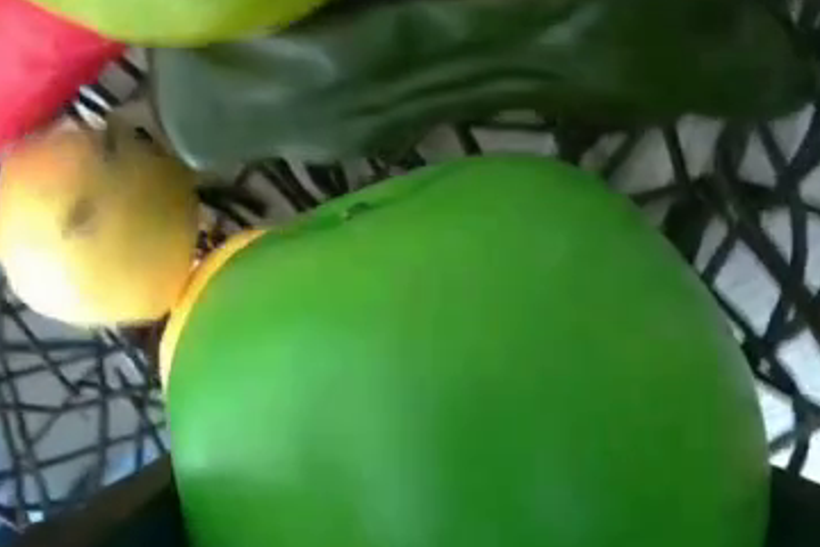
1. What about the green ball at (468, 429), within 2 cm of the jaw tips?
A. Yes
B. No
B
